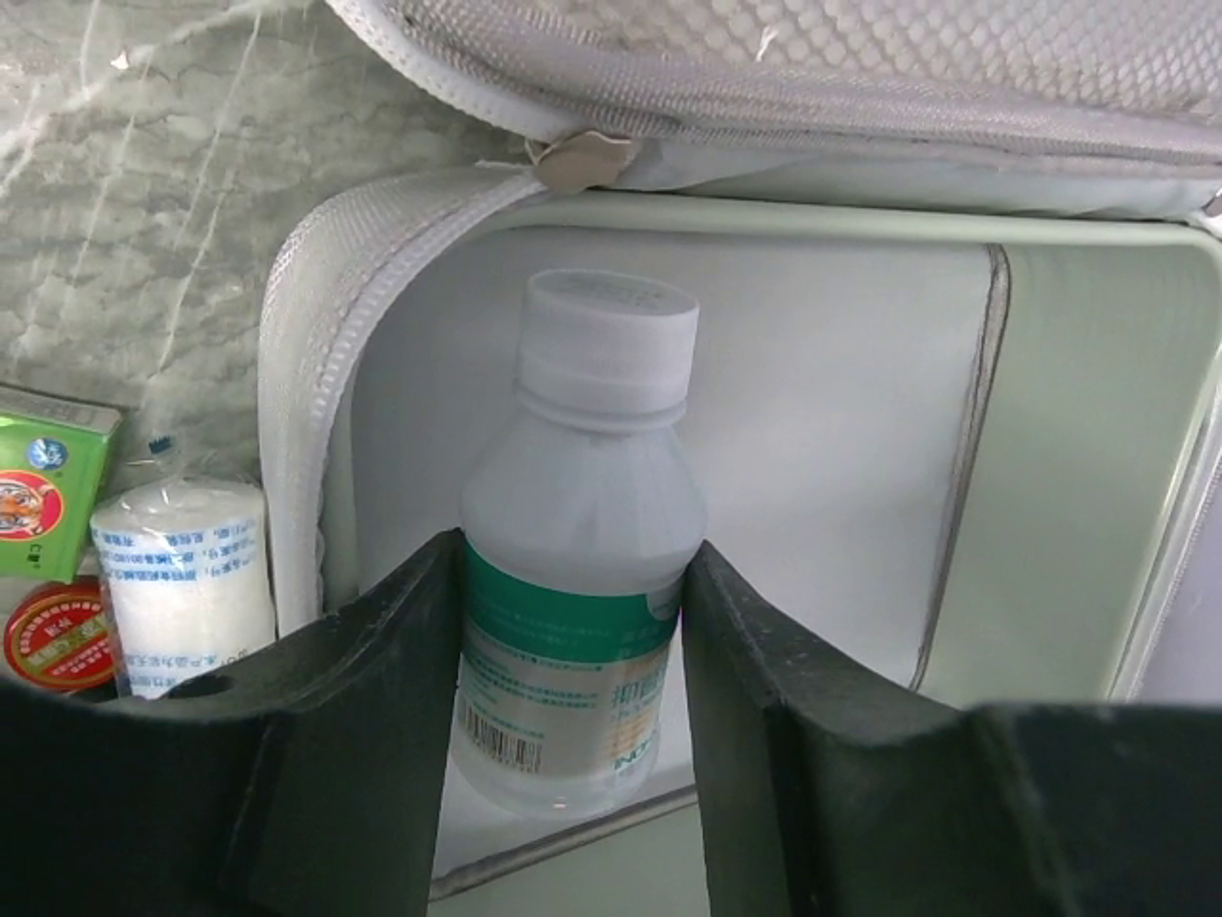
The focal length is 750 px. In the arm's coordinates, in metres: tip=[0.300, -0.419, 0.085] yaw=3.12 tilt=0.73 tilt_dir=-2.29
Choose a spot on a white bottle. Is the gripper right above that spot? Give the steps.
White bottle: pixel (583, 507)
Going straight down, the gripper lands at: (578, 552)
Error right in the picture ≈ -0.010 m
Error up in the picture ≈ 0.021 m
Picture right, in the arm's axes = (cos(yaw), sin(yaw)) = (cos(3.12), sin(3.12)) = (-1.000, 0.022)
Picture up, in the arm's axes = (-sin(yaw), cos(yaw)) = (-0.022, -1.000)
Move = error right × picture right + error up × picture up = -0.010 × (-1.000, 0.022) + 0.021 × (-0.022, -1.000) = (0.010, -0.021) m
Goal = tip + move = (0.300, -0.419) + (0.010, -0.021) = (0.310, -0.440) m
Length of the move = √(0.010² + (-0.021)²) = 0.023 m
Lined up (within 0.02 m)? 0.023 ≥ 0.02, so no
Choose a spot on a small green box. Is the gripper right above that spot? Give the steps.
Small green box: pixel (52, 438)
Going straight down, the gripper lands at: (578, 552)
Error right in the picture ≈ -0.087 m
Error up in the picture ≈ 0.022 m
Picture right, in the arm's axes = (cos(yaw), sin(yaw)) = (cos(3.12), sin(3.12)) = (-1.000, 0.022)
Picture up, in the arm's axes = (-sin(yaw), cos(yaw)) = (-0.022, -1.000)
Move = error right × picture right + error up × picture up = -0.087 × (-1.000, 0.022) + 0.022 × (-0.022, -1.000) = (0.087, -0.024) m
Goal = tip + move = (0.300, -0.419) + (0.087, -0.024) = (0.387, -0.443) m
Length of the move = √(0.087² + (-0.024)²) = 0.090 m
Lined up (within 0.02 m)? 0.090 ≥ 0.02, so no
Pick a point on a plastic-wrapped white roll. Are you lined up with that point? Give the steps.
Plastic-wrapped white roll: pixel (180, 543)
Going straight down, the gripper lands at: (578, 552)
Error right in the picture ≈ -0.069 m
Error up in the picture ≈ 0.000 m
Picture right, in the arm's axes = (cos(yaw), sin(yaw)) = (cos(3.12), sin(3.12)) = (-1.000, 0.022)
Picture up, in the arm's axes = (-sin(yaw), cos(yaw)) = (-0.022, -1.000)
Move = error right × picture right + error up × picture up = -0.069 × (-1.000, 0.022) + 0.000 × (-0.022, -1.000) = (0.069, -0.002) m
Goal = tip + move = (0.300, -0.419) + (0.069, -0.002) = (0.369, -0.421) m
Length of the move = √(0.069² + (-0.002)²) = 0.069 m
Lined up (within 0.02 m)? 0.069 ≥ 0.02, so no
